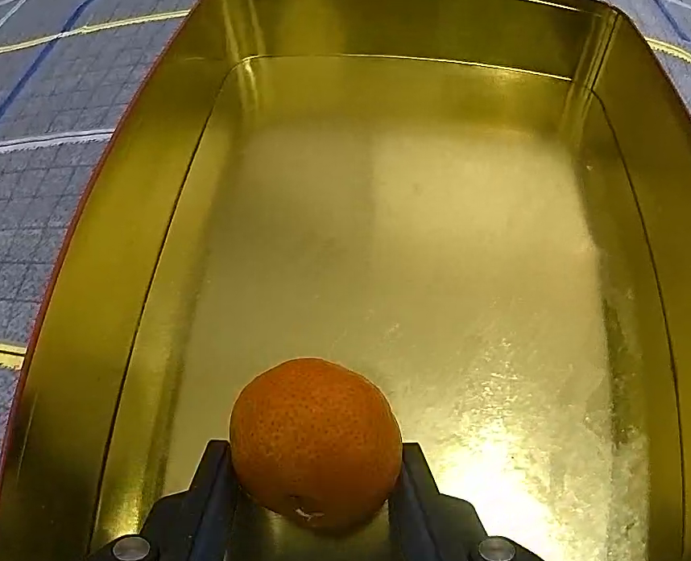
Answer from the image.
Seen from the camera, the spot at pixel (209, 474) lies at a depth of 10cm.
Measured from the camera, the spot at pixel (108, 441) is 13cm away.
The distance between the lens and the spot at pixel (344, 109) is 20cm.
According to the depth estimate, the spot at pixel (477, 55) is 21cm from the camera.
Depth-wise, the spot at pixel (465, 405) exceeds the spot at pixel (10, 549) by 6cm.
